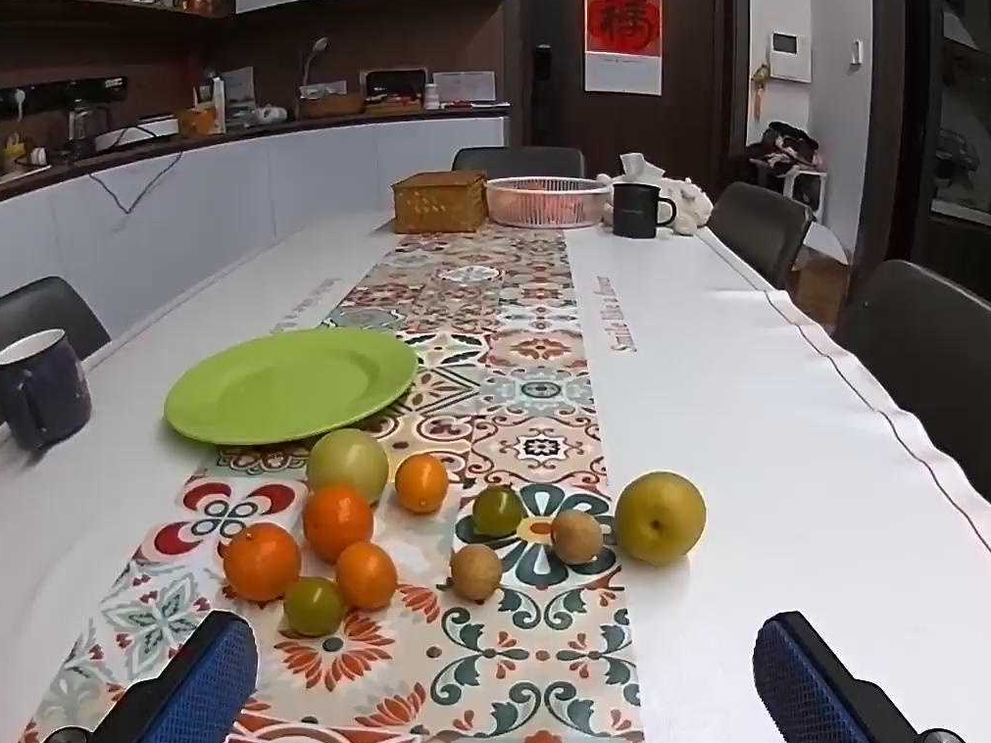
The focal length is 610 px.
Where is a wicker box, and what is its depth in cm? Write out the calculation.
Location: (428, 201)
Edge pixels: (394, 202), (486, 200)
Size in pixels = sqrt((486 - 394)^2 + (202 - 200)^2) = 92 px
True size: about 17.0 cm
Depth = focal length * true size / size in pixels = 610 * 17.0 / 92 = 112.7 cm
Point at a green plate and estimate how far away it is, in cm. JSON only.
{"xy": [287, 386], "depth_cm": 49.9}
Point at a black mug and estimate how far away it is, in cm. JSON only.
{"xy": [42, 391], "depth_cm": 40.4}
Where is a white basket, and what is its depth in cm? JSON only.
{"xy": [516, 201], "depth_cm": 109.0}
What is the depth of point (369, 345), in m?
0.543
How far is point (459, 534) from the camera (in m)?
0.338
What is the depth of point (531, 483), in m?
0.380
